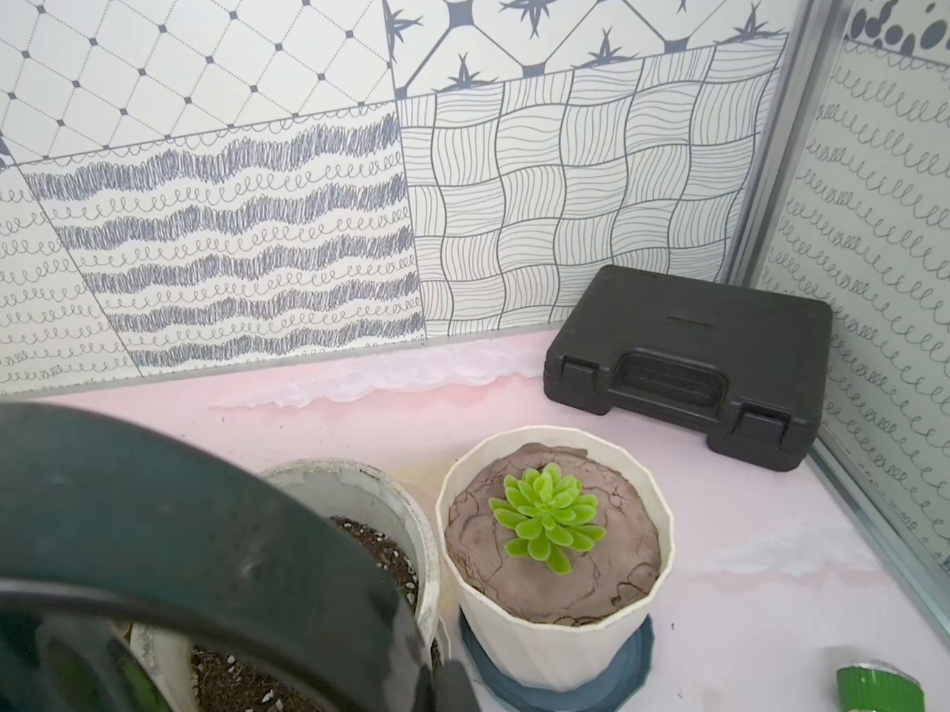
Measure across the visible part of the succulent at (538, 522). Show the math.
Actual size ~ 6.0 cm
Edges: (508, 554), (579, 480)
Size in pixels = sqrt((579 - 508)**2 + (554 - 480)**2) = 103 px
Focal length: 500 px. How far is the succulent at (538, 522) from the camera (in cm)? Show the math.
Distance from the camera = focal length * actual size / size in pixels = 500 * 6.0 / 103 = 29.1 cm
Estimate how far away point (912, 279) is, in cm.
41.1
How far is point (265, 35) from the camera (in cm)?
46.5
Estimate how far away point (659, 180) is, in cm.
55.9
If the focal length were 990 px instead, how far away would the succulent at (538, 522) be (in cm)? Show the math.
Distance from the camera = focal length * actual size / size in pixels = 990 * 6.0 / 103 = 57.7 cm
